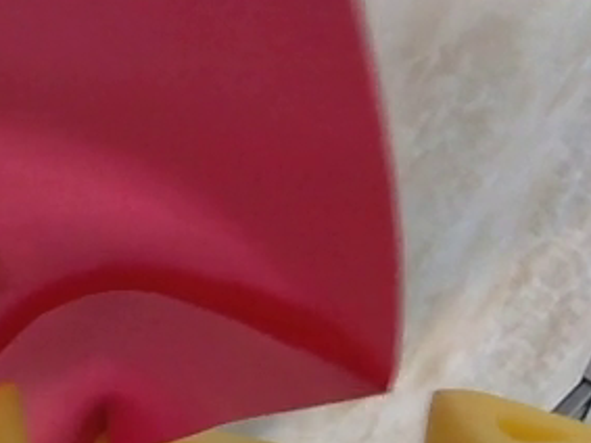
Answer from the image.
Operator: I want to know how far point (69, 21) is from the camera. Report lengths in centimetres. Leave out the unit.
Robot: 11.2
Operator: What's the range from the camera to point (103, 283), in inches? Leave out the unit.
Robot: 5.7
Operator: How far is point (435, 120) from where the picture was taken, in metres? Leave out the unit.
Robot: 0.227
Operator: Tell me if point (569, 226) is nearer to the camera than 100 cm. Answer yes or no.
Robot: yes
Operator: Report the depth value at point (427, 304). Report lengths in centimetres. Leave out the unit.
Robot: 29.3
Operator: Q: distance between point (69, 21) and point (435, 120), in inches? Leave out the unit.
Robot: 5.3
